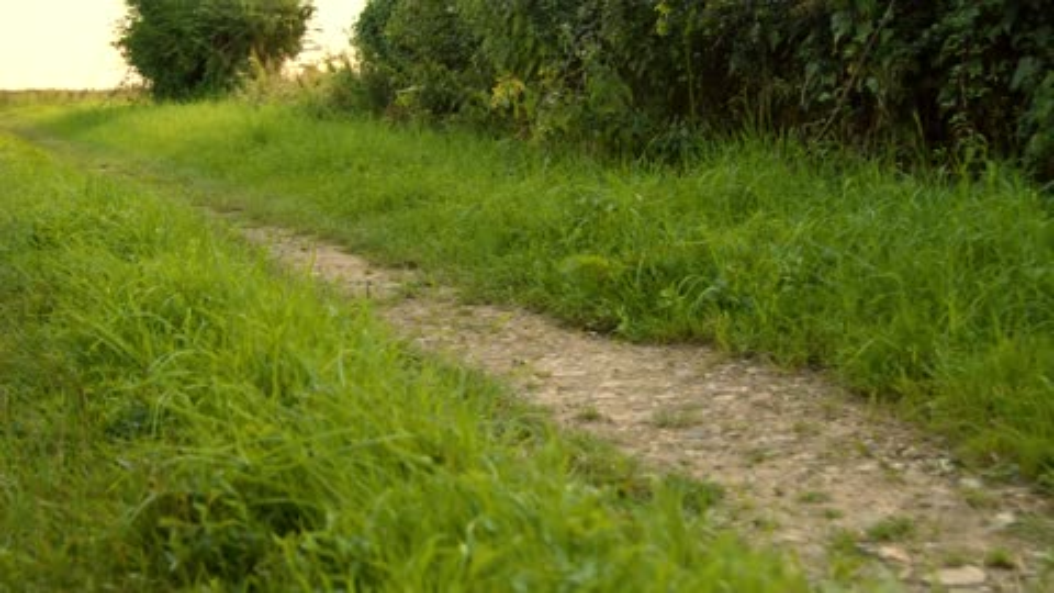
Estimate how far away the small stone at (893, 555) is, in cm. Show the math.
Endpoints: (875, 551), (911, 558)
True size ≈ 8.7 cm
Size in pixels = √((911 - 875)² + (558 - 551)²) = 37 px
Focal length ≈ 1060 px
Depth = focal length · true size / size in pixels = 1060 · 8.7 / 37 = 249.2 cm
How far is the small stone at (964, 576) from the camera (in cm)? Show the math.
Endpoints: (935, 577), (986, 574)
True size ≈ 11.7 cm
Size in pixels = √((986 - 935)² + (577 - 574)²) = 51 px
Depth = focal length · true size / size in pixels = 1060 · 11.7 / 51 = 243.2 cm
